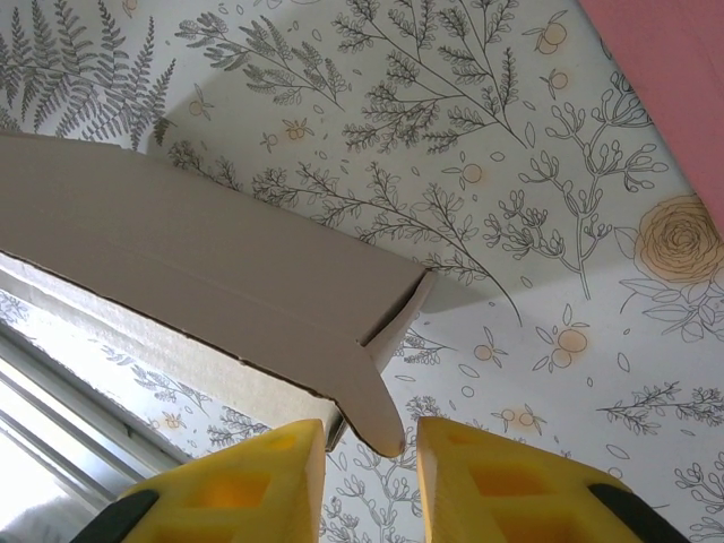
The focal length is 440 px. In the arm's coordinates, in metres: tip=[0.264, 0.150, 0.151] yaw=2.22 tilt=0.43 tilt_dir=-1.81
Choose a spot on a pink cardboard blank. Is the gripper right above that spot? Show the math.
Pink cardboard blank: pixel (664, 42)
Going straight down, the gripper lands at: (443, 310)
Error right in the image: about 0.090 m
Error up in the image: about 0.115 m
Image right, in the arm's axes = (cos(yaw), sin(yaw)) = (cos(2.22), sin(2.22)) = (-0.605, 0.797)
Image up, in the arm's axes = (-sin(yaw), cos(yaw)) = (-0.797, -0.605)
Move = error right * image right + error up * image up = 0.090 * (-0.605, 0.797) + 0.115 * (-0.797, -0.605) = (-0.146, 0.002) m
Goal = tip + move = (0.264, 0.150) + (-0.146, 0.002) = (0.118, 0.152) m
Length of the move = sqrt((-0.146)^2 + 0.002^2) = 0.146 m
Lined up (within 0.02 m)? 0.146 >= 0.02, so no
